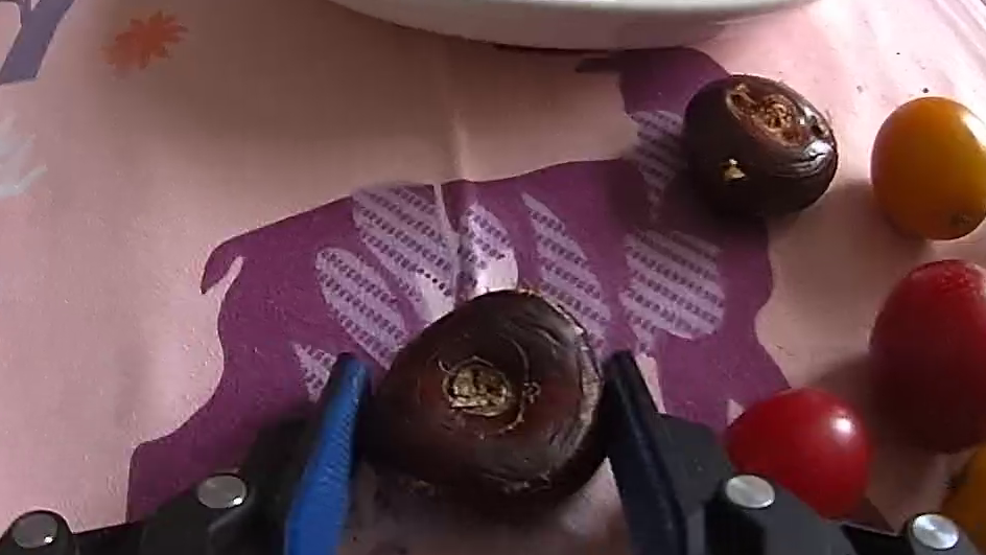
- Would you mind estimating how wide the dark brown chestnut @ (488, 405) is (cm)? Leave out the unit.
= 3.8
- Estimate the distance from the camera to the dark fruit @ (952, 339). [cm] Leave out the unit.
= 9.8
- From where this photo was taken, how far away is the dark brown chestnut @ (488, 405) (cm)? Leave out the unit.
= 10.4
